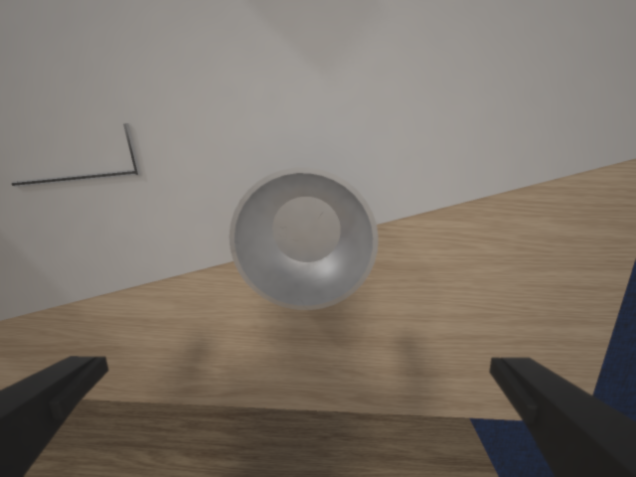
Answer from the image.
Query: Work out how far the hex key at <90, 176> is from the camera's viewpoint. Tell me briefly.
Result: It's roughly 216 mm from the lens.
Query: Roughly how far is the bowl at <303, 238> from the hex key at <90, 176> in the actual scene? Tell me briefly.
Result: Estimated: 141 mm.
Query: Could you estimate how far the bowl at <303, 238> is from the camera? Tell me briefly.
Result: Close to 223 mm.
